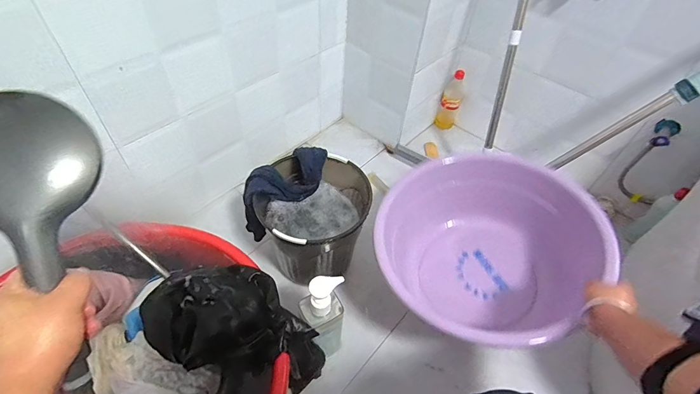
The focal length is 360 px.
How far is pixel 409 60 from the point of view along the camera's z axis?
102.7cm

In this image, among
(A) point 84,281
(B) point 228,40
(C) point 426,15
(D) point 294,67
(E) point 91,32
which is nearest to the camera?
(A) point 84,281

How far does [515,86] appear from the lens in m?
1.14

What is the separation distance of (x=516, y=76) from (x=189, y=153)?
0.98m

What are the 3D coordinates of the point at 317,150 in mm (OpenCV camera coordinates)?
(-74, -106, 833)

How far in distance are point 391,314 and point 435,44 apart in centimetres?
74.3

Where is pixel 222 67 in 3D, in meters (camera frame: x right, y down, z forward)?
(-0.296, -0.299, 0.834)

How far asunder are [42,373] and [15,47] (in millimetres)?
519

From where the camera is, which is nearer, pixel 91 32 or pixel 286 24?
pixel 91 32

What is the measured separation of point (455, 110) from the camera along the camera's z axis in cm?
129.8

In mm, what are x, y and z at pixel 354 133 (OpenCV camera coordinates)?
(17, -227, 1296)

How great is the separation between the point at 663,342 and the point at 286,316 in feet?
1.70

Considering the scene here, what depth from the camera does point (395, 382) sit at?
0.78 metres

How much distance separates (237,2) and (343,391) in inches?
33.84

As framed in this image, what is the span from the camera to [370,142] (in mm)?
1238

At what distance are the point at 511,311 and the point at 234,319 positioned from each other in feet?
1.80

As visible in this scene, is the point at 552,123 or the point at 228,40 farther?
the point at 552,123

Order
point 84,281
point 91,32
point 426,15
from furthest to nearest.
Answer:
point 426,15
point 91,32
point 84,281

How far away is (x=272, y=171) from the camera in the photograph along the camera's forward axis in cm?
79.5

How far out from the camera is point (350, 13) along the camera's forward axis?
3.416 feet

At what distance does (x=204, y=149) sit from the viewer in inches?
36.35

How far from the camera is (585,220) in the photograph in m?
0.67

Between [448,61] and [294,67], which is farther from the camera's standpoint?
[448,61]
